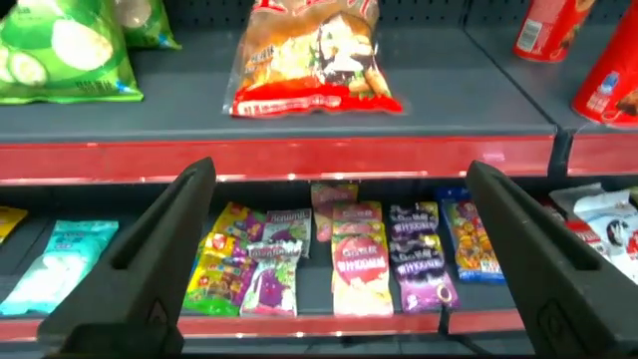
### What is the distance between the camera and the potato-slice bag at <310, 60>, in cm?
32.3 centimetres.

### What's the depth of the spot at <236, 218> in this frame, in cm?
72.2 centimetres.

### how far away is the potato-slice bag at <310, 60> from the spot at <42, 200>
I need it in cm.
76.0 centimetres.

### Work out how far the spot at <386, 266> is from the camera's viewpoint. I need it in cm.
64.0 centimetres.

